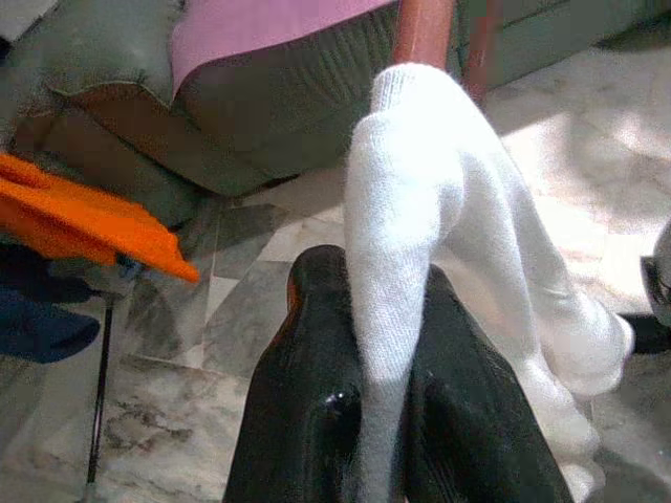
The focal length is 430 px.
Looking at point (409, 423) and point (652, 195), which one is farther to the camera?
point (652, 195)

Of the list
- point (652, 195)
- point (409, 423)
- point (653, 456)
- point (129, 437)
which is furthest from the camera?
point (129, 437)

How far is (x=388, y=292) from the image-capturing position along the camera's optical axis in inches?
2.38

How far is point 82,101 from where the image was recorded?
796 mm

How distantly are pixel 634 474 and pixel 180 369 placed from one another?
92.0 centimetres

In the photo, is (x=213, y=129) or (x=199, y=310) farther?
(x=199, y=310)

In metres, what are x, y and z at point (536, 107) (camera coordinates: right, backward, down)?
(0.454, -0.954, -0.324)

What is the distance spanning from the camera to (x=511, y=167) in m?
0.092

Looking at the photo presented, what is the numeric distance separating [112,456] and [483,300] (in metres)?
1.190

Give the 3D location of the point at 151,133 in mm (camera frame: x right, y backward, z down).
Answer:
(-379, -871, -241)

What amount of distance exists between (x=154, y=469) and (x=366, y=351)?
110.0 centimetres

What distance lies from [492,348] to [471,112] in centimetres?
4.3

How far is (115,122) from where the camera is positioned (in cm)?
84.5

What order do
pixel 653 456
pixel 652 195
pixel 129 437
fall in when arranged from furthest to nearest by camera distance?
pixel 129 437 > pixel 652 195 > pixel 653 456

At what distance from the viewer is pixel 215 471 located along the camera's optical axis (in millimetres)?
892

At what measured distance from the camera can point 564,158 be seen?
2.913 feet

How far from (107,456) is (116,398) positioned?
0.135 meters

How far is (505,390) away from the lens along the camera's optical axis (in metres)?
0.058

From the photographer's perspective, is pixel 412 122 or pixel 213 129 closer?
pixel 412 122

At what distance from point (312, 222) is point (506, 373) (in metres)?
0.996

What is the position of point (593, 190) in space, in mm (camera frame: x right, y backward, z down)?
(517, -844, -121)

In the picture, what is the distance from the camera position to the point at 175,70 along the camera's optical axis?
2.539 ft

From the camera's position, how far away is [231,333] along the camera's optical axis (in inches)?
40.04
